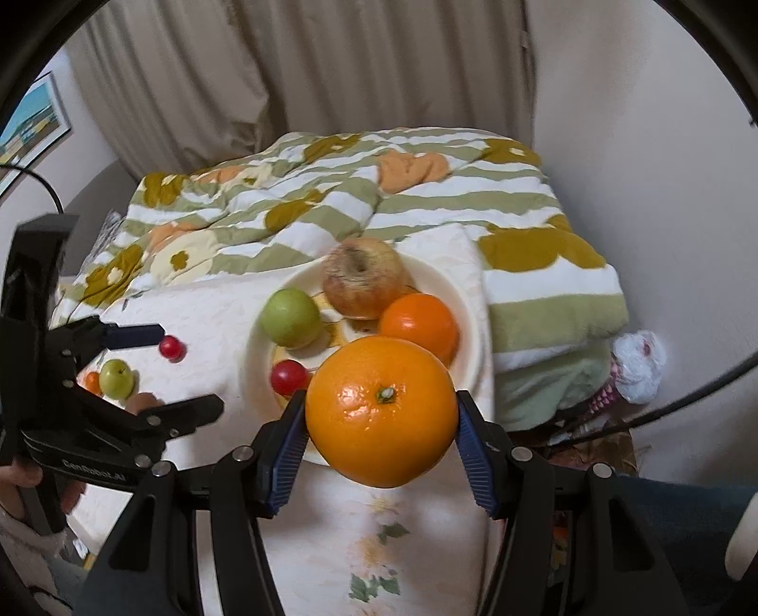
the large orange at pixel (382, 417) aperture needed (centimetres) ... 5.3
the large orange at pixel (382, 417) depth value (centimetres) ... 8.4
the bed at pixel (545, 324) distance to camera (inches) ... 14.9
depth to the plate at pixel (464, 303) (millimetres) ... 225
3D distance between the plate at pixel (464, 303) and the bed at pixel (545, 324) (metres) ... 0.234
